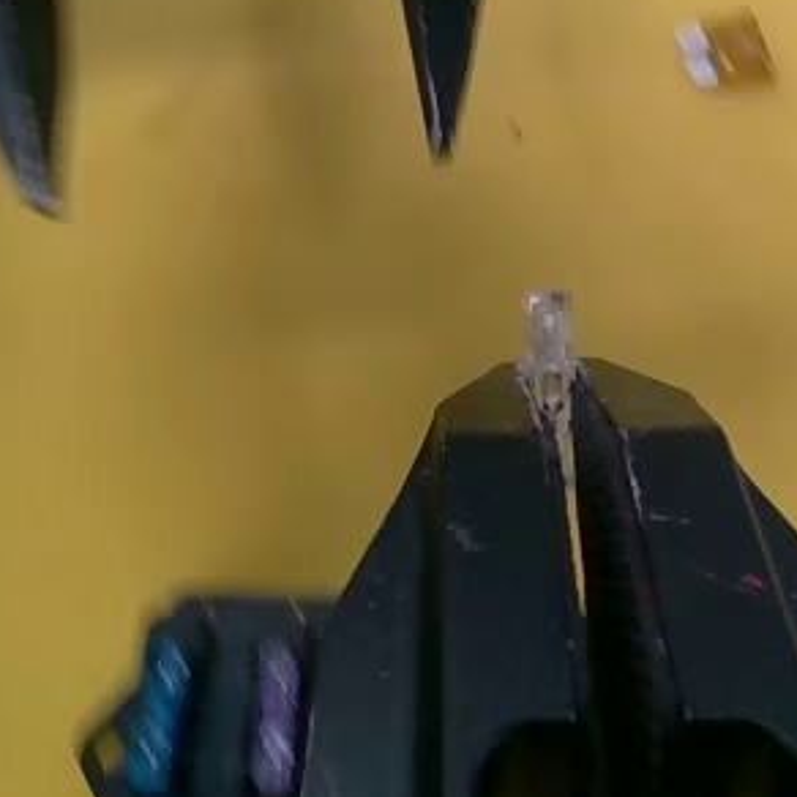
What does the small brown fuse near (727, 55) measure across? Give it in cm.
Around 2.1 centimetres, I'd say.
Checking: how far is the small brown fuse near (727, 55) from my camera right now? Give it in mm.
252 millimetres or so.
